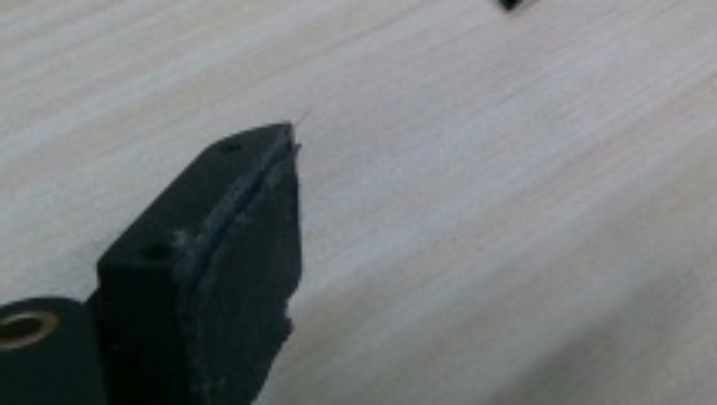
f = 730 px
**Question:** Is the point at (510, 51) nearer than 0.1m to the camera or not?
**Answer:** nope

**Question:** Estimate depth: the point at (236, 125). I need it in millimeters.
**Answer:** 141mm

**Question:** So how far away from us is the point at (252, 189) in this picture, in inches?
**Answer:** 3.3in

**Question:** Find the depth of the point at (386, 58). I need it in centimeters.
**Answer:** 14.8cm

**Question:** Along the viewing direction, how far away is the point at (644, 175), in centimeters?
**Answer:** 13.8cm

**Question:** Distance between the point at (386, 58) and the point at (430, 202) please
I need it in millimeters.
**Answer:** 33mm

